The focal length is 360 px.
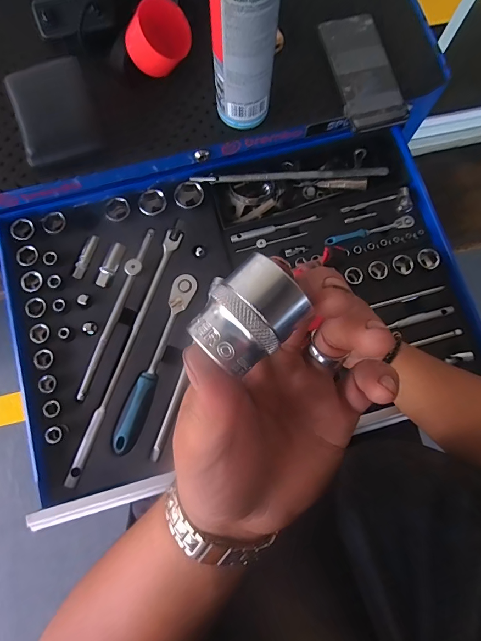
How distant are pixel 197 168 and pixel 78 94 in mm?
157

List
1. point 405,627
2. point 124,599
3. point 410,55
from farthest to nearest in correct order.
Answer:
point 410,55 → point 124,599 → point 405,627

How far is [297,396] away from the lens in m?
0.18

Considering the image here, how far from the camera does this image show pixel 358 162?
1.726 feet

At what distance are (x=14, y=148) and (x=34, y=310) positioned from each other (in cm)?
20.0

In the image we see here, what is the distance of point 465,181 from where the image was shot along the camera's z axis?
147.1cm

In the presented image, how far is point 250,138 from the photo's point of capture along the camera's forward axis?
47.1 centimetres

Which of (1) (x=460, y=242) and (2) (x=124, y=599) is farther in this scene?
(1) (x=460, y=242)

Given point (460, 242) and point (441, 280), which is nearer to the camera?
point (441, 280)

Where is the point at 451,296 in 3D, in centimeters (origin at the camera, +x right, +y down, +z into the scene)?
(29.0, -3.3, 50.2)

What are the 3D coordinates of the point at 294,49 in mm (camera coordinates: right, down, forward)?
(70, -351, 470)

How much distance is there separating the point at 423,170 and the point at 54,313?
1555 millimetres

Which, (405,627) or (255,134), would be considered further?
(255,134)

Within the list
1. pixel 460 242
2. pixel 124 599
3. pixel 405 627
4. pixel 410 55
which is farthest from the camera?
pixel 460 242

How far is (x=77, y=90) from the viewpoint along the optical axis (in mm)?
412

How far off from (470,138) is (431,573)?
5.788 feet

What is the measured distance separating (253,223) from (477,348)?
342 millimetres

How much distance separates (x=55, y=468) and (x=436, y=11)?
1.35 metres

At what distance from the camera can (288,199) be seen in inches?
20.27

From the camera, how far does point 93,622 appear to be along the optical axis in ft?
0.78

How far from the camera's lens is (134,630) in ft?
0.73

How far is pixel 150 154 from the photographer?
1.489ft

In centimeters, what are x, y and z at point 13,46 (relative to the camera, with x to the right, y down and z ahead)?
(-29.3, -35.3, 46.9)
